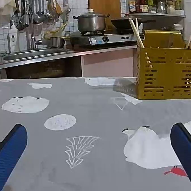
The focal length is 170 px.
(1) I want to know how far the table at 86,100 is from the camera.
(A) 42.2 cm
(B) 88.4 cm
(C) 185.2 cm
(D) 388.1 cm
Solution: (A)
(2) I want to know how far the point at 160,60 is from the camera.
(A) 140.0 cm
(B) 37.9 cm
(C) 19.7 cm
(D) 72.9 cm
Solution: (B)
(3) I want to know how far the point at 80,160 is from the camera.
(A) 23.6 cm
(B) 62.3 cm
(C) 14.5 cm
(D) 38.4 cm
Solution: (A)
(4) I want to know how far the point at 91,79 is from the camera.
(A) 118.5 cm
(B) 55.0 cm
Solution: (B)
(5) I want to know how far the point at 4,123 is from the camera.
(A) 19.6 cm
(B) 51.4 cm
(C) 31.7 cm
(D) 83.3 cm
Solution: (C)
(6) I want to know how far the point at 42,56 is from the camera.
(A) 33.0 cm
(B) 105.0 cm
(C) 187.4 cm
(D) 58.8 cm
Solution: (B)
